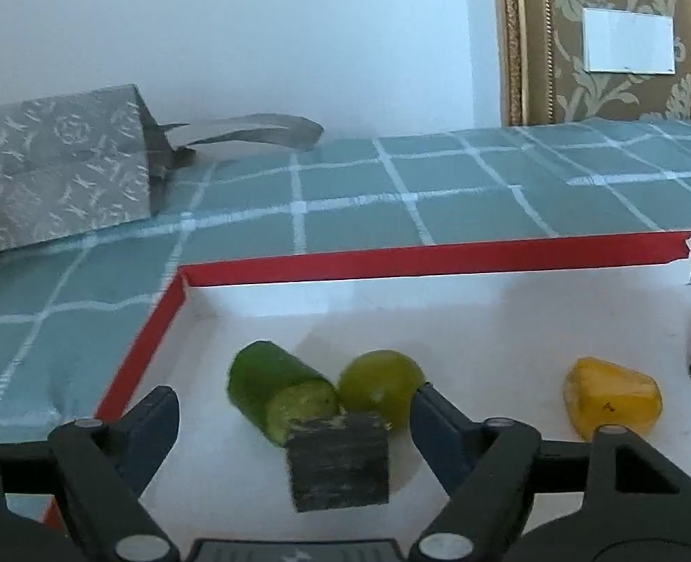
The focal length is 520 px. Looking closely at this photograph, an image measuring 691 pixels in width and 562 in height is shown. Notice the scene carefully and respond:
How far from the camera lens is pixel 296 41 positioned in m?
0.635

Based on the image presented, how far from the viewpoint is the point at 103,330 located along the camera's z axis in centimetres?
28.8

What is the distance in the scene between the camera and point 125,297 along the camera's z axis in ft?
1.043

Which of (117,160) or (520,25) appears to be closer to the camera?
(117,160)

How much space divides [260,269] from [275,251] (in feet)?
0.240

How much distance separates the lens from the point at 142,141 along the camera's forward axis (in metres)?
0.401

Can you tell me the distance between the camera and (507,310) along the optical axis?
0.271 meters

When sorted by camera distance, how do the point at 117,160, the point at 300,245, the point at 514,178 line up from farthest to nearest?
1. the point at 514,178
2. the point at 117,160
3. the point at 300,245

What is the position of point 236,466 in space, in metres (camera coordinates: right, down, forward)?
(-0.043, 0.076, 0.198)

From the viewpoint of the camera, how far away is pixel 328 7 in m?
0.618

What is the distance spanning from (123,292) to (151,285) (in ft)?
0.067

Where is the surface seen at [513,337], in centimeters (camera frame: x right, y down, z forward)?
(8.5, 2.9, 25.2)

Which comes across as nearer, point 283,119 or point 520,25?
point 283,119

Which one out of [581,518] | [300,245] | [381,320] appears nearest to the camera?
[581,518]

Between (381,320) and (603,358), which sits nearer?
(603,358)

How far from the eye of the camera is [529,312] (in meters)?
0.267

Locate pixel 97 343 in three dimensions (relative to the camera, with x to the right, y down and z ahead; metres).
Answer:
(-0.144, 0.037, 0.276)

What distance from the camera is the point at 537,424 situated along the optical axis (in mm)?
205

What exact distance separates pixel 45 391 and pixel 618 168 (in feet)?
1.650

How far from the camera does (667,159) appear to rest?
45.7cm

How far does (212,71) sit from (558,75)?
0.466 metres

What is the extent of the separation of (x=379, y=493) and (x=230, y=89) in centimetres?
61.3

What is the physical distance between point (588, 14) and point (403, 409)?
0.634 metres
